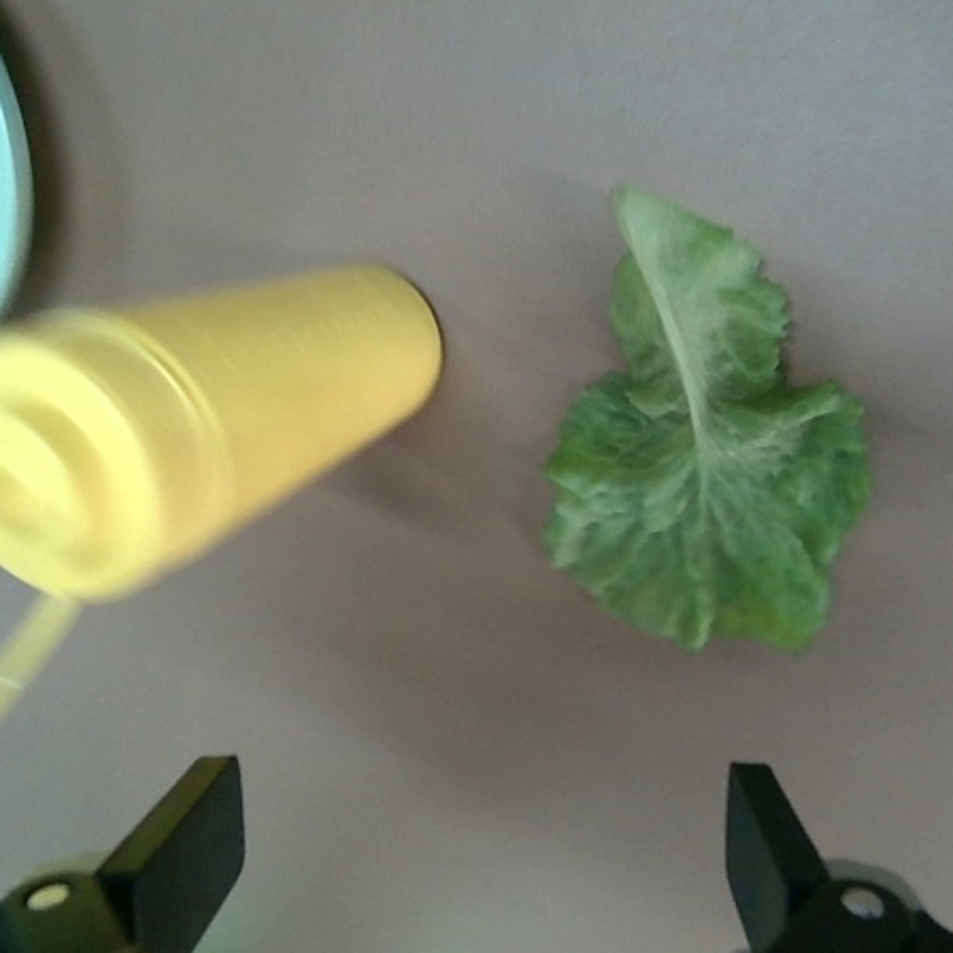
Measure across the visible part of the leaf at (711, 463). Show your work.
True size ≈ 14.2 cm
Endpoints: (668, 634), (759, 275)
Size in pixels = √((759 - 668)² + (634 - 275)²) = 370 px
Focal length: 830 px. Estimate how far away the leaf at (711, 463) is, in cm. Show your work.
Distance from the camera = focal length × true size / size in pixels = 830 × 14.2 / 370 = 31.9 cm
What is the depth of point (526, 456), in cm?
33.1
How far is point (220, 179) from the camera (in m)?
0.33
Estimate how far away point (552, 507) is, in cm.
33.6
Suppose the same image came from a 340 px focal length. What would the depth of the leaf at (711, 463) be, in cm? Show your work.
Distance from the camera = focal length × true size / size in pixels = 340 × 14.2 / 370 = 13.0 cm
